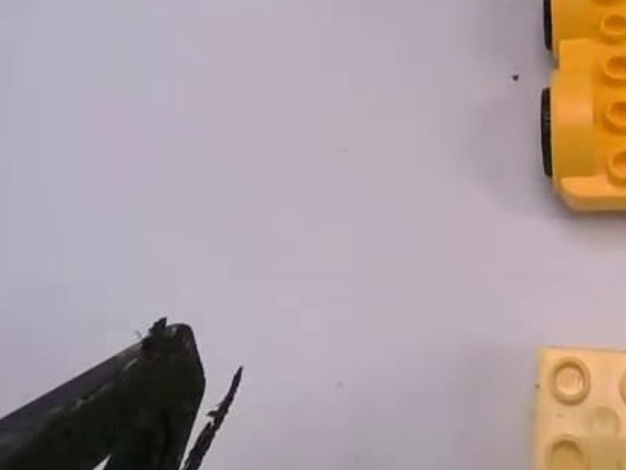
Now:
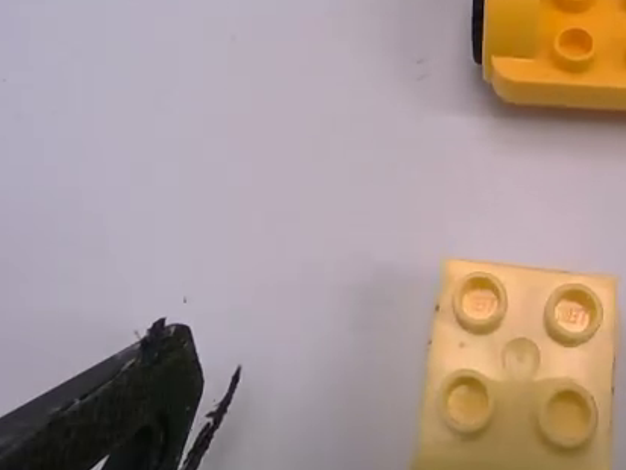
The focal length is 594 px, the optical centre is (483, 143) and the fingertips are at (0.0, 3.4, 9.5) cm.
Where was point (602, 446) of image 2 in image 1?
out of view
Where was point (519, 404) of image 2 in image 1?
[607, 461]
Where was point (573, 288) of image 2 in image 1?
out of view
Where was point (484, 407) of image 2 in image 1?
[580, 464]
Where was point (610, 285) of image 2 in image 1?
out of view
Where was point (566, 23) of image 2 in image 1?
[616, 146]
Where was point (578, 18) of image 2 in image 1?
out of view
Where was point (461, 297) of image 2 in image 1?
[555, 377]
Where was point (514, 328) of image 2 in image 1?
[597, 399]
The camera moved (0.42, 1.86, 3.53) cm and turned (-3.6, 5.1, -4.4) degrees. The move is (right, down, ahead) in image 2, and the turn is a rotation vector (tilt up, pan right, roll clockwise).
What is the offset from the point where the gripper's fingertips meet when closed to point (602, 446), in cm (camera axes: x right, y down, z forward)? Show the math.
Match in image 1: out of view, so can't triangulate
Depth by eye ≈ 9.5 cm
Right of the camera = (x - centre x) × depth / focal length = (602 - 483) × 9.5 / 594 = 1.9 cm
Down from the camera = (y - centre y) × depth / focal length = (446 - 143) × 9.5 / 594 = 4.8 cm
Offset = (right, down, depth) - fingertips = (1.9, 4.8, 9.5) - (0.0, 3.4, 9.5) = (1.9, 1.4, 0.0) cm
Between the fingers? maybe
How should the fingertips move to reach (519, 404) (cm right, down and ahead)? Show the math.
Match in image 1: (607, 461)
Lens distortion: small
Corrected for the turn = (607, 461) rotated by (3.6, -5.1, 4.4) degrees = (528, 417)
Shift in y = 417 - 404 = 13 px
Pixels from centre = 417 - 143 = 274 px
Depth = (focal length × move down - pixels from centre × move ahead) / shift = (594 × 1.86 - 274 × 3.53) / 13 = (1104.84 - 967.22) / 13 = 137.62 / 13 = 10.6 cm
Right of the camera = (x - centre x) × depth / focal length = (519 - 483) × 10.6 / 594 = 0.6 cm
Down from the camera = (y - centre y) × depth / focal length = (404 - 143) × 10.6 / 594 = 4.7 cm
Offset = (right, down, depth) - fingertips = (0.6, 4.7, 10.6) - (0.0, 3.4, 9.5) = (0.6, 1.3, 1.1) cm
Between the fingers? maybe
